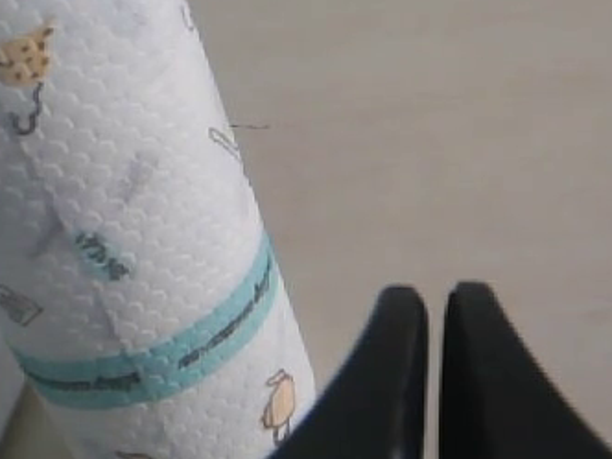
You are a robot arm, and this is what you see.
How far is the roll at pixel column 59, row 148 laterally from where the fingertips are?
Left: 3.6 inches.
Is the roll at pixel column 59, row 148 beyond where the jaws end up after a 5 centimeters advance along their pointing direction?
Yes.
